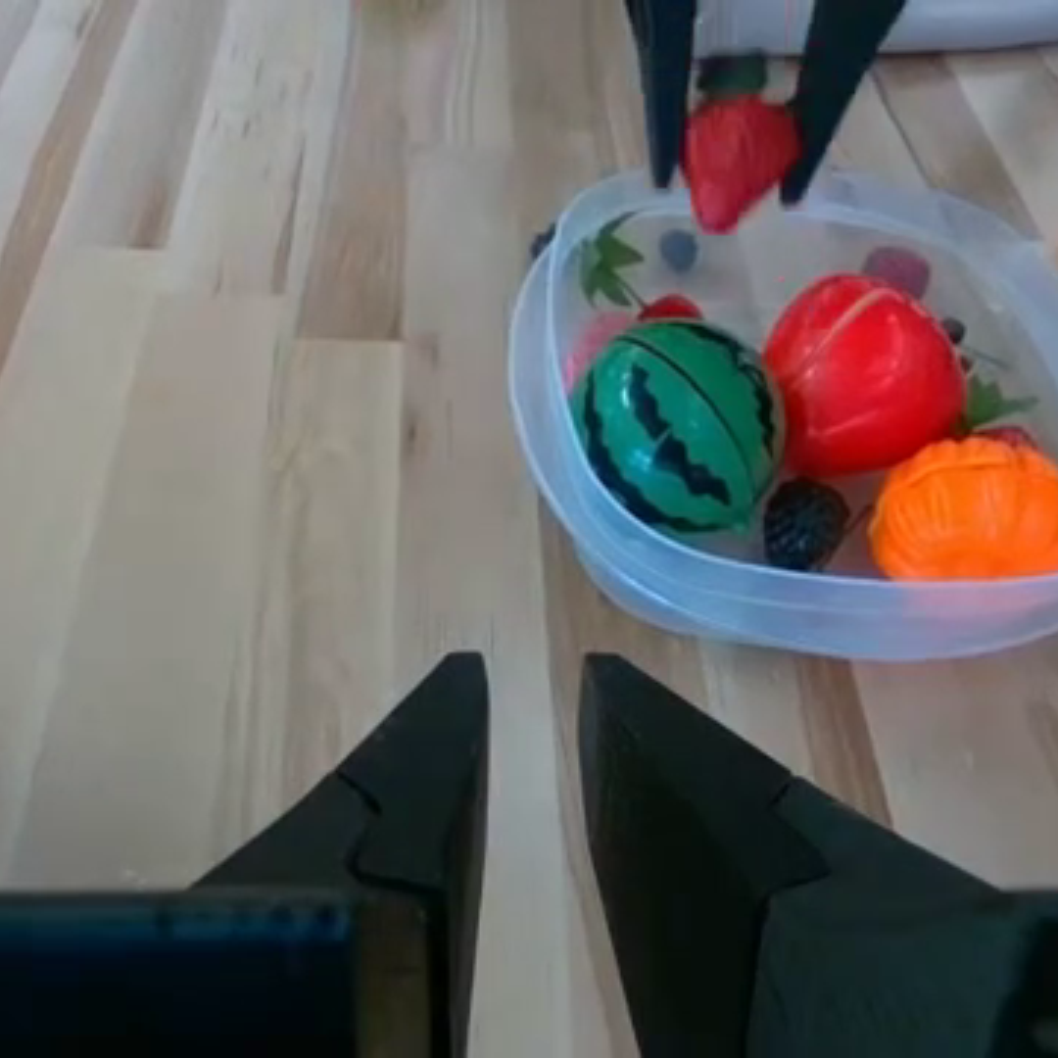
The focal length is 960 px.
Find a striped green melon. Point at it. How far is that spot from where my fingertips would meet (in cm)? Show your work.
Where the fingertips would meet: at (551, 704), depth ≈ 11.0 cm
Striped green melon: at (674, 395), depth ≈ 24.1 cm
Forward = object depth - fingertip depth = 24.1 - 11.0 = 13.1 cm
Right of the fingertips ≈ 4.3 cm
Down from the fingertips ≈ -5.5 cm
Straight-line distance = √(forward² + right² + down²) = √(13.1² + 4.3² + (-5.5)²) = 14.8 cm
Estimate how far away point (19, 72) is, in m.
0.415
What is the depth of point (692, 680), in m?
0.267
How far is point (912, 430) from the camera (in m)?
0.256
